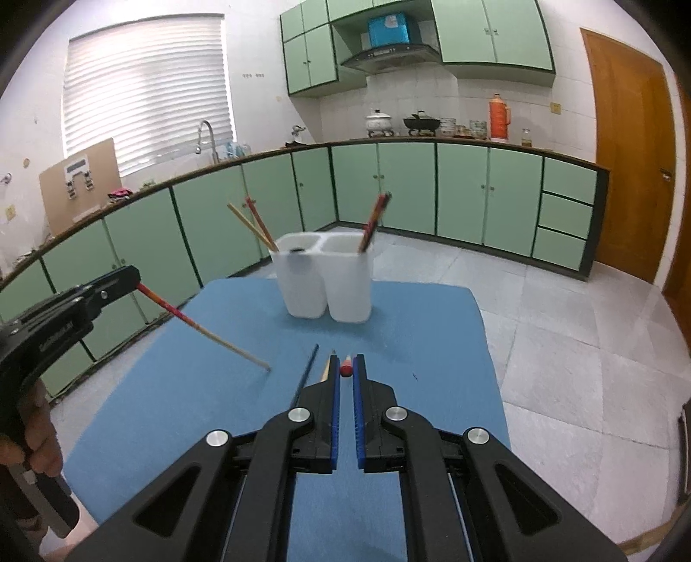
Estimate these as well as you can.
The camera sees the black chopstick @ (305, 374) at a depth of 0.33 m.
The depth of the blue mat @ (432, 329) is 0.38 m.
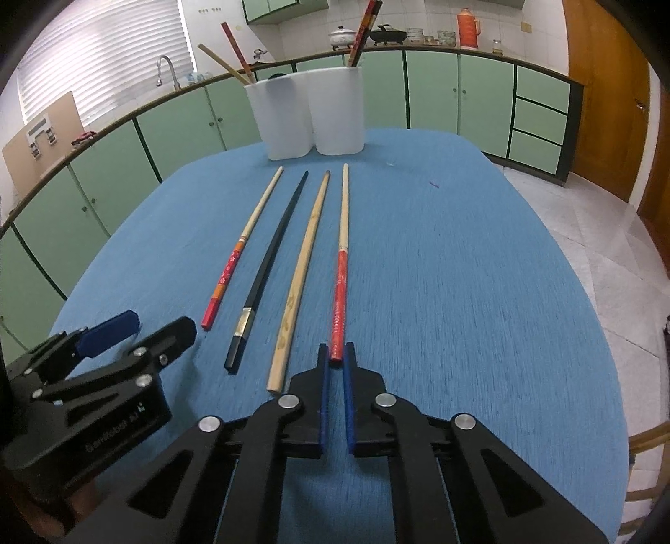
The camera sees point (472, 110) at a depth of 1.20 m.
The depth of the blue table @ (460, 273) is 0.15 m.
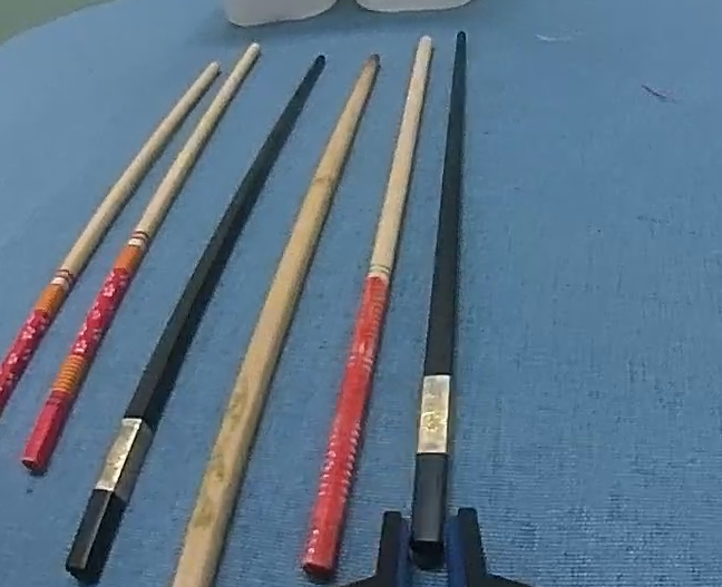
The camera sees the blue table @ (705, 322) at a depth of 0.15 m.
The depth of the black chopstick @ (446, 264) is 0.18 m.
